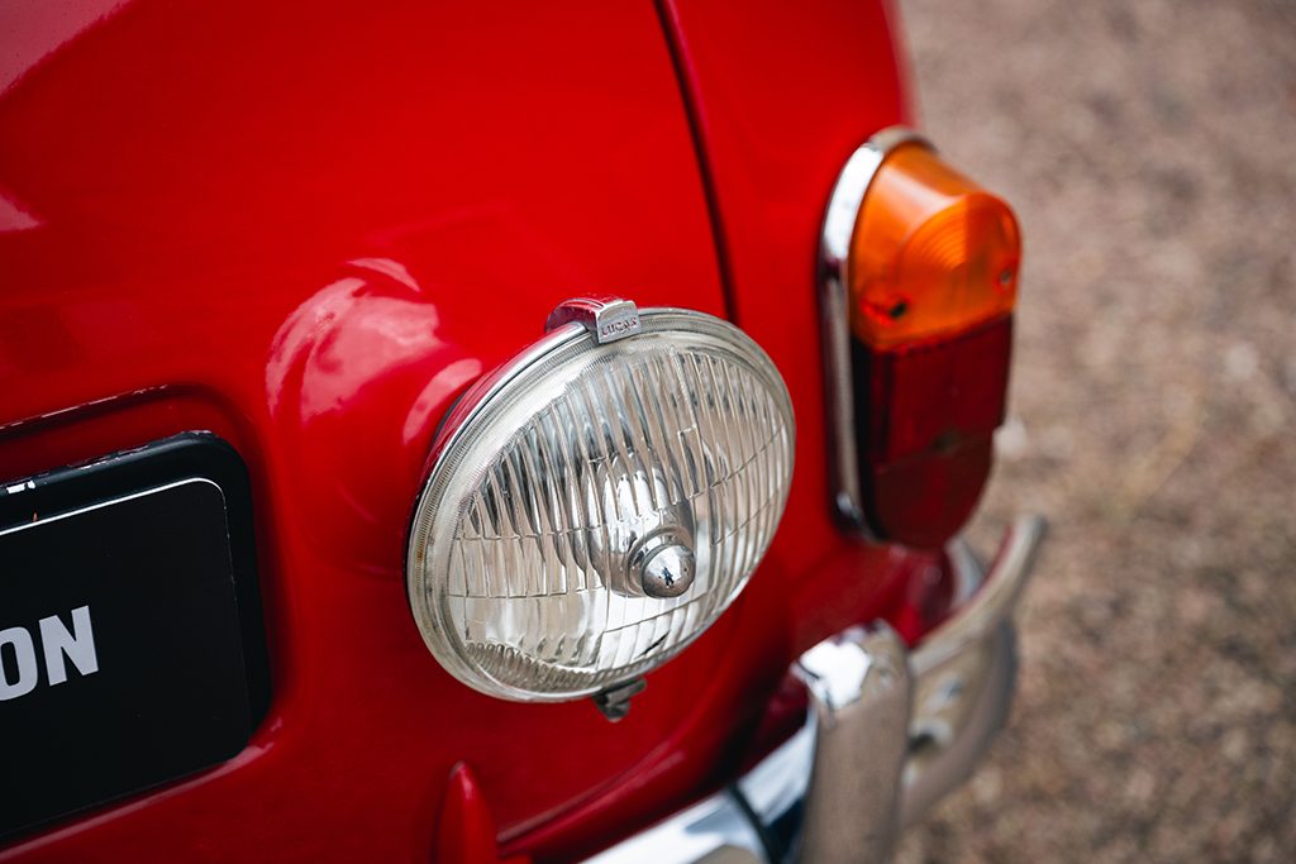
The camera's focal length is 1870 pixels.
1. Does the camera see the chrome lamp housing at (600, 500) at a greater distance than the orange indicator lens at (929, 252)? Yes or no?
No.
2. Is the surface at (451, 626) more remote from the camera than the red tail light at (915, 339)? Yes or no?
No.
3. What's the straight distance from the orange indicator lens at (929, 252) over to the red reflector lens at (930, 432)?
83 mm.
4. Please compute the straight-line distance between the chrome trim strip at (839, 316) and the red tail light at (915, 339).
30 mm.
